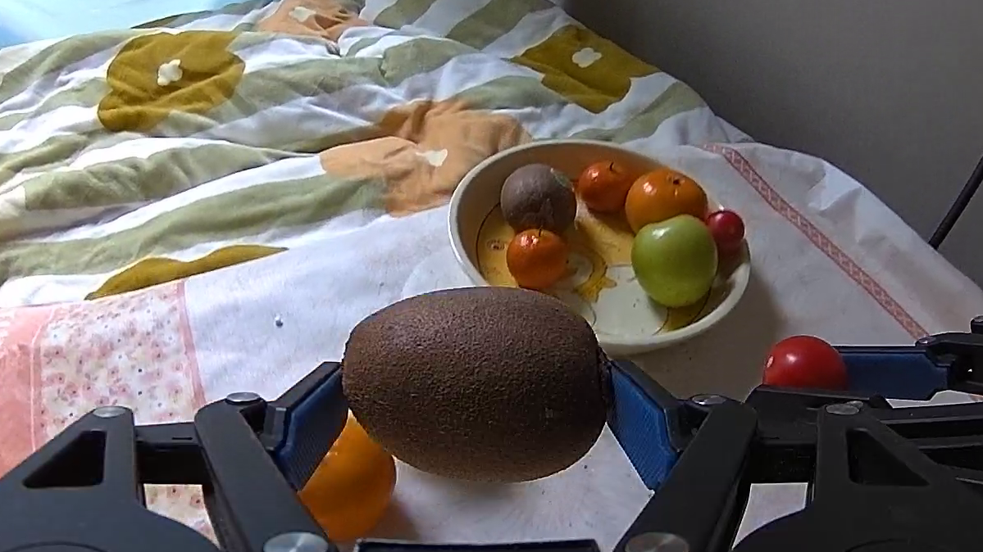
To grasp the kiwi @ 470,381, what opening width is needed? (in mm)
I'd say 59 millimeters.
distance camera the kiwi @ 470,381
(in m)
Roughly 0.124 meters from the viewpoint.
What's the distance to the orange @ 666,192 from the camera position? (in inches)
About 15.4 inches from the camera.
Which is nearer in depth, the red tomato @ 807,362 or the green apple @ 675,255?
That would be the red tomato.
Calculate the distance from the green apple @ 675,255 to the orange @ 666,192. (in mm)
Looks like 61 millimeters.
